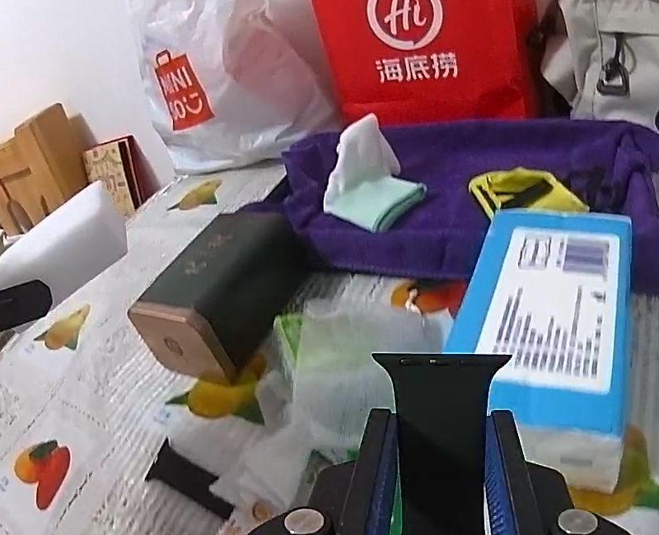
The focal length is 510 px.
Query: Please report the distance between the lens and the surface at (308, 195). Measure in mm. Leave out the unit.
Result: 497
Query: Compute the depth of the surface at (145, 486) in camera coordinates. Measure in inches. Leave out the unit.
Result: 11.6
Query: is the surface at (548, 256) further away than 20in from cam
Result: no
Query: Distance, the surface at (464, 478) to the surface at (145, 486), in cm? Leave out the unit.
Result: 25.9
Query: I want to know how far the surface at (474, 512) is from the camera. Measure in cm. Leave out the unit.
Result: 10.4
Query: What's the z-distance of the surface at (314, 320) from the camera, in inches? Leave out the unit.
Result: 11.9
